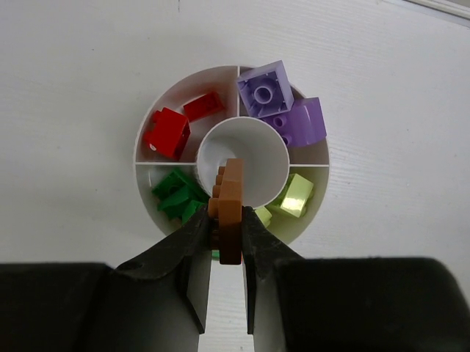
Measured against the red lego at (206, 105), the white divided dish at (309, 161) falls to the right in the image.
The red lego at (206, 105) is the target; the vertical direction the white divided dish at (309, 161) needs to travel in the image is up.
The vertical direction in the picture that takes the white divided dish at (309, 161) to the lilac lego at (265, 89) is up.
